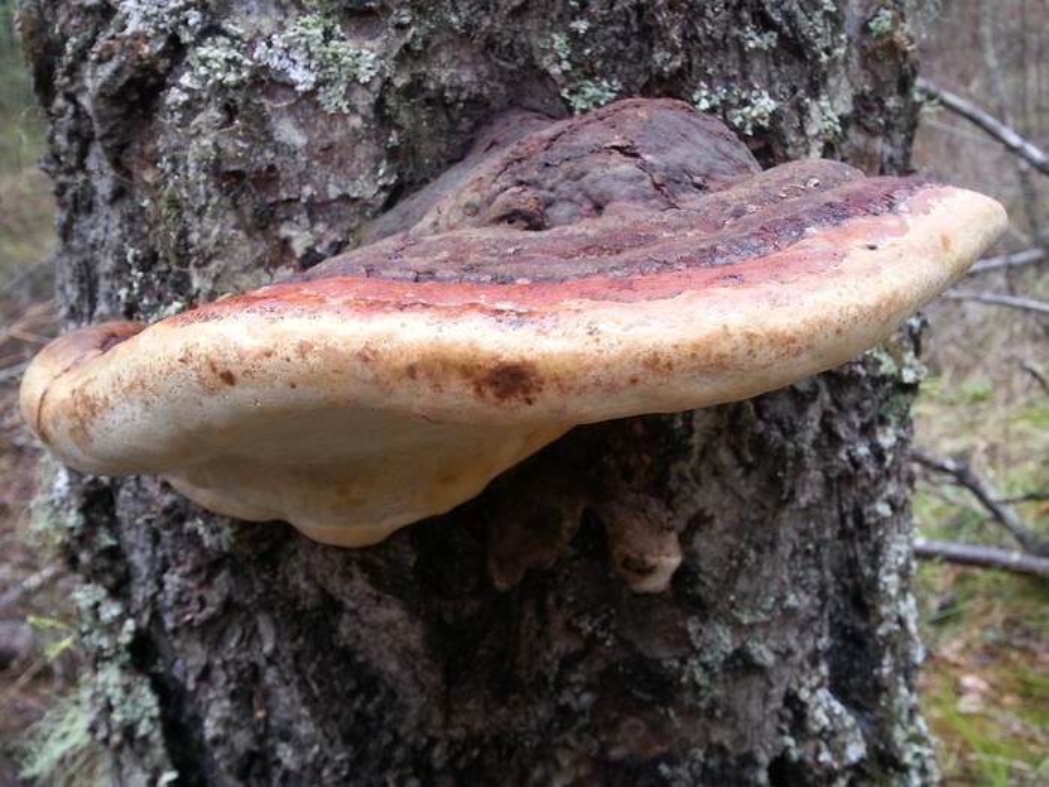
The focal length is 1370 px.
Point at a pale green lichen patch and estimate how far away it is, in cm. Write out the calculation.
Location: (318, 60)
Opposite edges: (262, 41), (370, 80)
Size in pixels = sqrt((370 - 262)^2 + (80 - 41)^2) = 115 px
Actual size ≈ 3.8 cm
Depth = focal length * actual size / size in pixels = 1370 * 3.8 / 115 = 45.3 cm
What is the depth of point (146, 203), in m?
0.48
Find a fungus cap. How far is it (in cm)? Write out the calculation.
Location: (501, 335)
Opposite edges: (51, 447), (1003, 215)
Size in pixels = sqrt((1003 - 51)^2 + (447 - 215)^2) = 980 px
Actual size ≈ 22.6 cm
Depth = focal length * actual size / size in pixels = 1370 * 22.6 / 980 = 31.6 cm
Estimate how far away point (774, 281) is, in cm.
30.6
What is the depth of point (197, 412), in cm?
32.0
